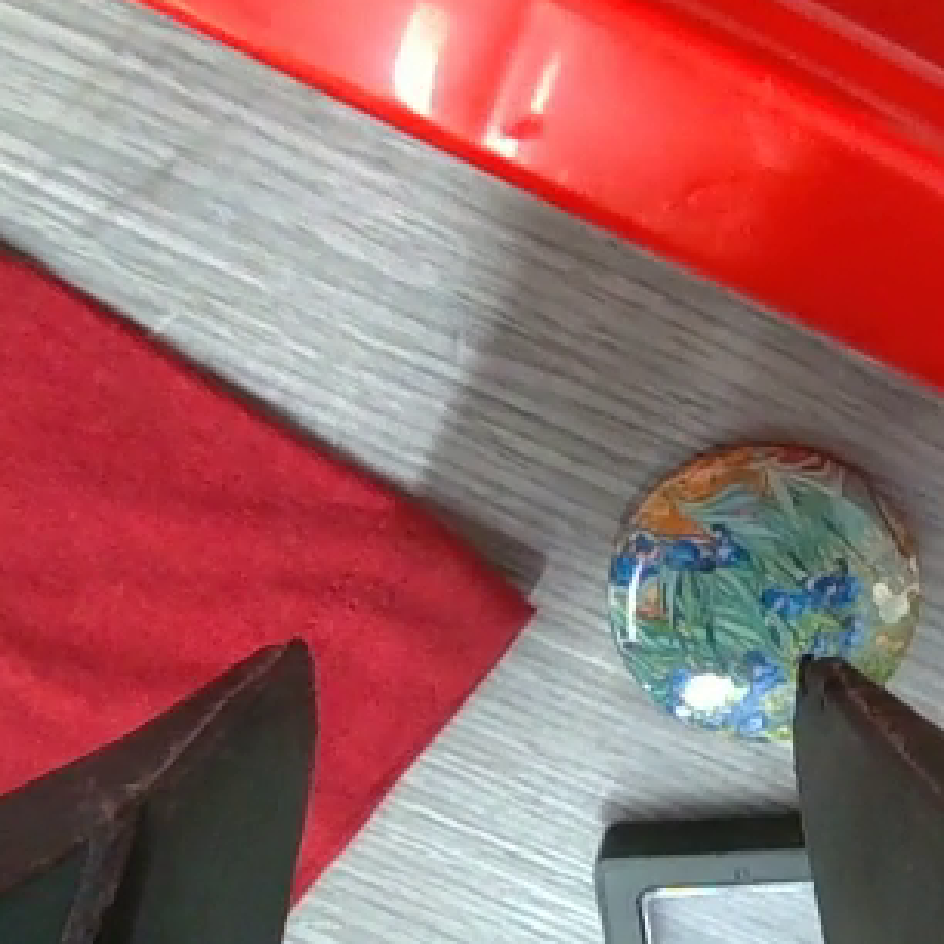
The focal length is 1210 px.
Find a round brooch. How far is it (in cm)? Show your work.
Position in the image: (769, 590)
Endpoints: (629, 672), (889, 506)
Apparent size = sqrt((889 - 629)^2 + (672 - 506)^2) = 308 px
Physical size ≈ 4.3 cm
Distance = focal length * physical size / apparent size = 1210 * 4.3 / 308 = 16.9 cm
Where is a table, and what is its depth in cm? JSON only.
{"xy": [47, 137], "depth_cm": 15.9}
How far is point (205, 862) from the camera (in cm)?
10.4
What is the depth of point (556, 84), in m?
0.08
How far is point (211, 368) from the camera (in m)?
0.17
